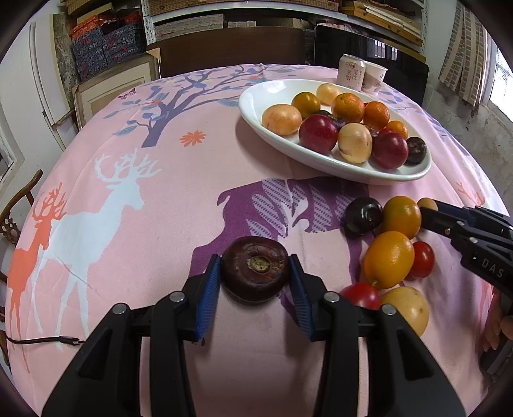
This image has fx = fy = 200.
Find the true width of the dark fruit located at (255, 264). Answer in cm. 3.9cm
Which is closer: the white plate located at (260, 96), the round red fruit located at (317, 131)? The round red fruit
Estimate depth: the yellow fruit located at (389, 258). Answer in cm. 9.7cm
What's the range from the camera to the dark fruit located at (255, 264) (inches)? 4.3in
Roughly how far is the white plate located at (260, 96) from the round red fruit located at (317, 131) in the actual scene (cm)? 12.3cm
